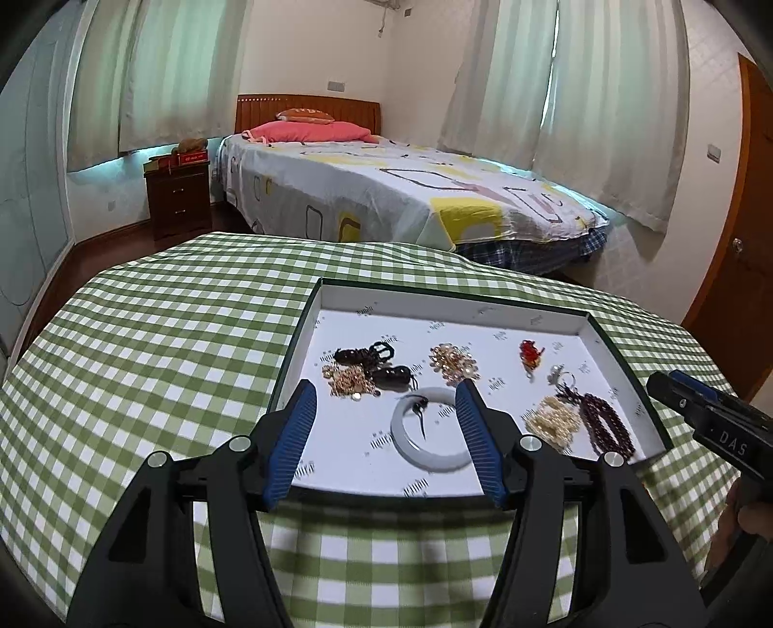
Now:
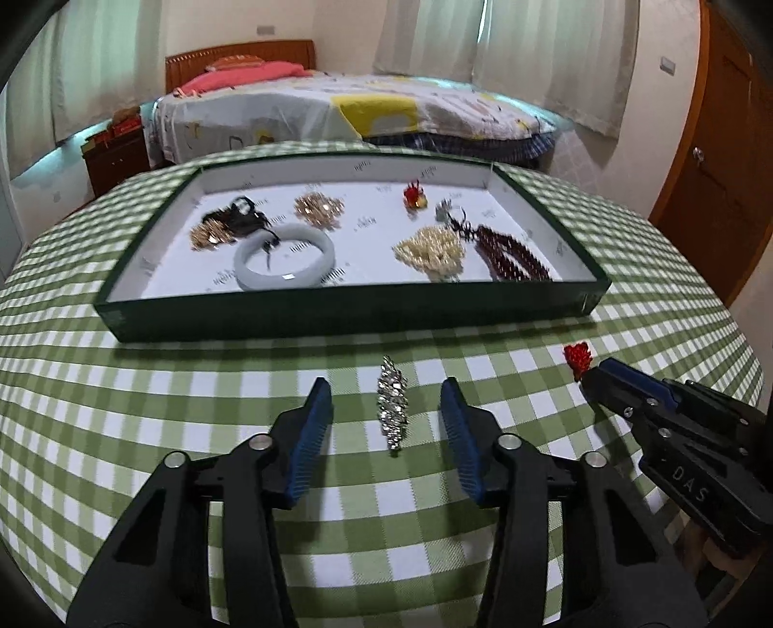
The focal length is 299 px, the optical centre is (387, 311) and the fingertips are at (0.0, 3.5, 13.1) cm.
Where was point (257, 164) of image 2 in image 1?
[381, 290]
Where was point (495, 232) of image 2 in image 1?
[595, 398]
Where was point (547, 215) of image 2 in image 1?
[630, 375]
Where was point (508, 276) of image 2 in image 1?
[605, 446]
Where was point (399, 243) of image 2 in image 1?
[527, 413]
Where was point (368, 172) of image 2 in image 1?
[487, 316]
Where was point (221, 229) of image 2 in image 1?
[364, 378]
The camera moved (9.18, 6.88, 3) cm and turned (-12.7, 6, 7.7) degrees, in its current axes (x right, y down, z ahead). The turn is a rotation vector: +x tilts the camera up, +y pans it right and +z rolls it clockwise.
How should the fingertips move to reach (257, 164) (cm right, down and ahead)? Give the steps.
Match in image 1: (381, 290)
Lens distortion: too large to triangulate
Depth by eye ≈ 25.9 cm
Right of the camera ≈ -13.4 cm
Down from the camera ≈ -15.2 cm
From the fingertips = (right, down, depth) − fingertips = (-13.4, -15.2, 25.9) − (0.0, 3.5, 13.1) = (-13.4, -18.7, 12.8) cm
Would closing now pinch that exact spot? no
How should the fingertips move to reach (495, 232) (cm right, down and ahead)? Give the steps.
Match in image 1: (595, 398)
Lens distortion: too large to triangulate
Depth by eye ≈ 22.9 cm
Right of the camera ≈ 8.9 cm
Down from the camera ≈ -6.6 cm
From the fingertips = (right, down, depth) − fingertips = (8.9, -6.6, 22.9) − (0.0, 3.5, 13.1) = (8.9, -10.1, 9.8) cm
Would closing now pinch that exact spot? no
